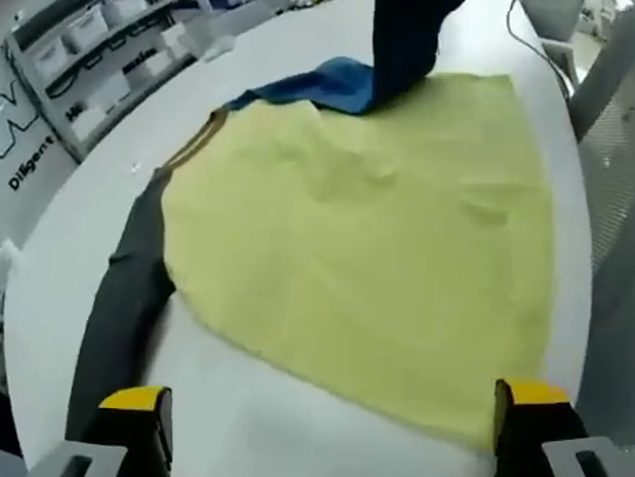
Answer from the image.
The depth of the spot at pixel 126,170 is 43.7 cm.
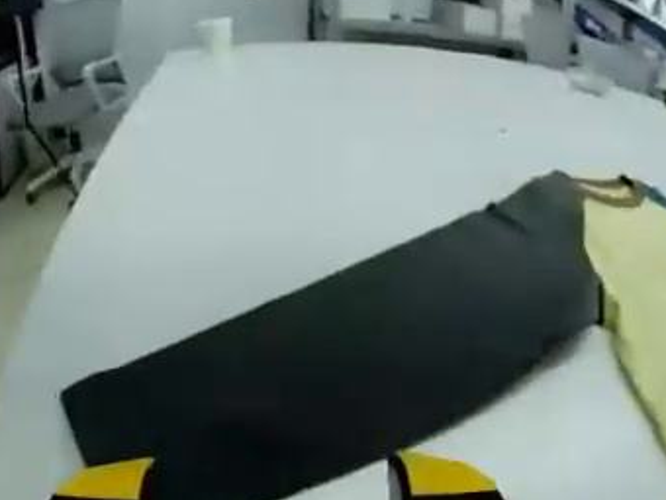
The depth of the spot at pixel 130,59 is 209.6 cm.
